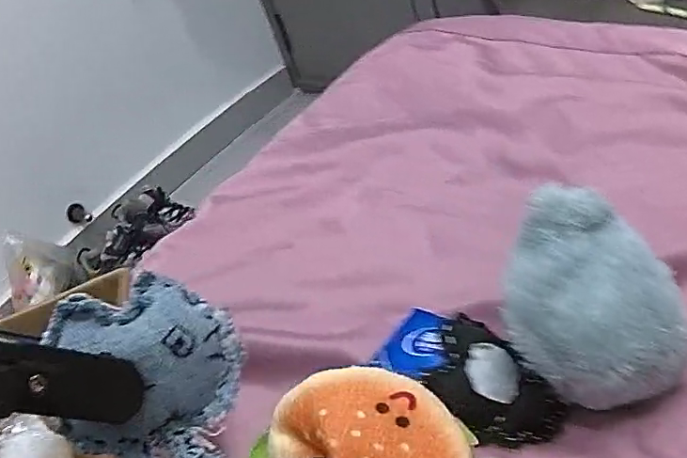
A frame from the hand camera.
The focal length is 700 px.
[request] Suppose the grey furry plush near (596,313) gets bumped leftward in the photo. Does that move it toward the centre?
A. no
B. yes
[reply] B
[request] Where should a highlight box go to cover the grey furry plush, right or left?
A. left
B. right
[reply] B
